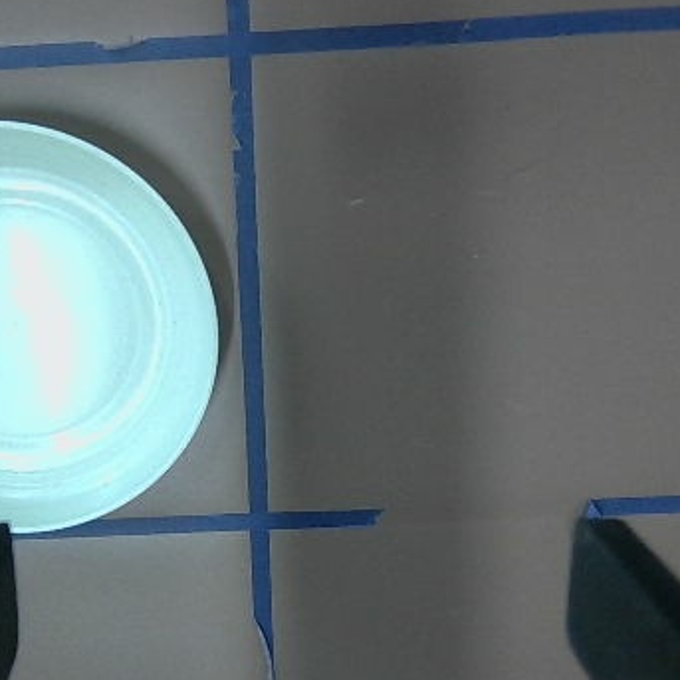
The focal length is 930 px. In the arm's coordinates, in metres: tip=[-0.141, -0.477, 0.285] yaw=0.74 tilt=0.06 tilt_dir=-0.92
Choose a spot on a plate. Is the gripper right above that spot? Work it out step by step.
Plate: pixel (4, 328)
Spot straight below the gripper: (264, 239)
Error right in the picture ≈ -0.124 m
Error up in the picture ≈ -0.040 m
Picture right, in the arm's axes = (cos(yaw), sin(yaw)) = (cos(0.74), sin(0.74)) = (0.738, 0.674)
Picture up, in the arm's axes = (-sin(yaw), cos(yaw)) = (-0.674, 0.738)
Move = error right × picture right + error up × picture up = -0.124 × (0.738, 0.674) + (-0.040) × (-0.674, 0.738) = (-0.065, -0.113) m
Target = tip + move = (-0.141, -0.477) + (-0.065, -0.113) = (-0.206, -0.590) m
Distance to move = √((-0.065)² + (-0.113)²) = 0.130 m
Lined up (within 0.02 m)? 0.130 ≥ 0.02, so no
